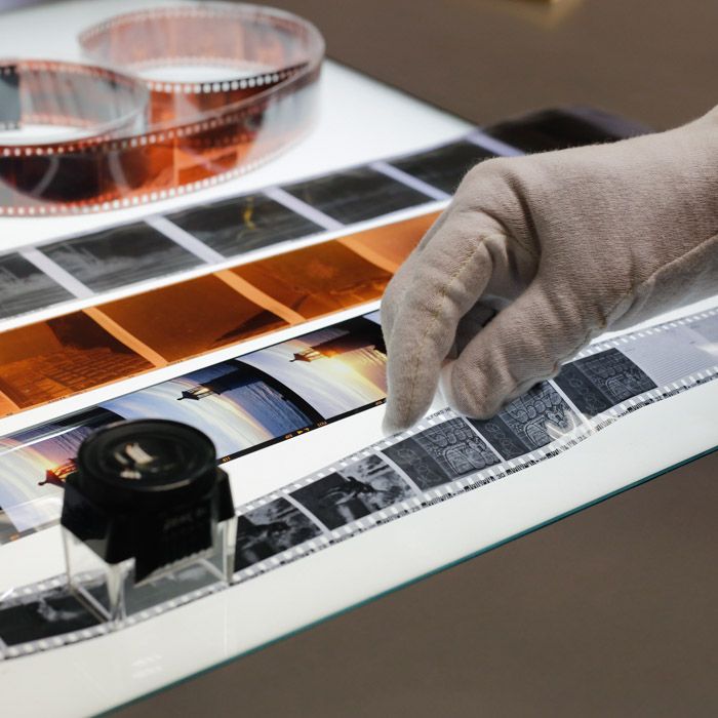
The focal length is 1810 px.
The transparent loupe stand less wide than 0.02 meters?
Answer:
no
At what distance from the camera does the transparent loupe stand appear?
Answer:
about 0.518 meters
